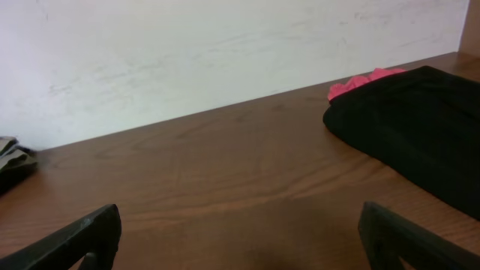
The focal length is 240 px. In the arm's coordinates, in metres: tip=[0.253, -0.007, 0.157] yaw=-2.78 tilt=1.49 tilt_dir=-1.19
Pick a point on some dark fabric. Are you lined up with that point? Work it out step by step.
Dark fabric: at (406, 118)
Spot straight below the gripper: below the picture
Error right in the picture ≈ 0.227 m
Error up in the picture ≈ 0.268 m
Picture right, in the arm's axes = (cos(yaw), sin(yaw)) = (cos(-2.78), sin(-2.78)) = (-0.935, -0.354)
Picture up, in the arm's axes = (-sin(yaw), cos(yaw)) = (0.354, -0.935)
Move = error right * picture right + error up * picture up = 0.227 * (-0.935, -0.354) + 0.268 * (0.354, -0.935) = (-0.117, -0.331) m
Target = tip + move = (0.253, -0.007) + (-0.117, -0.331) = (0.136, -0.338) m
Length of the move = sqrt((-0.117)^2 + (-0.331)^2) = 0.351 m
Lined up (within 0.02 m)? 0.351 >= 0.02, so no
